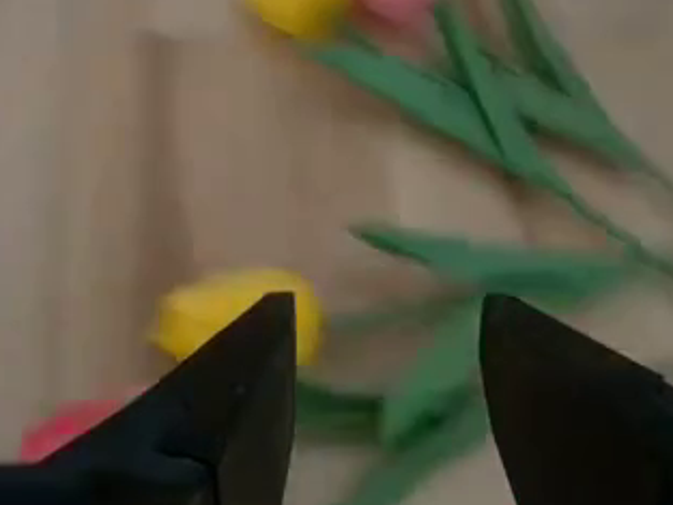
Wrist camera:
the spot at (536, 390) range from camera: 0.084 m.
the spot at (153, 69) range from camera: 0.266 m.
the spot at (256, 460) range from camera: 0.077 m.
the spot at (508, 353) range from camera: 0.092 m.
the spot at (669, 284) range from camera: 0.257 m.
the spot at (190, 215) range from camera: 0.243 m.
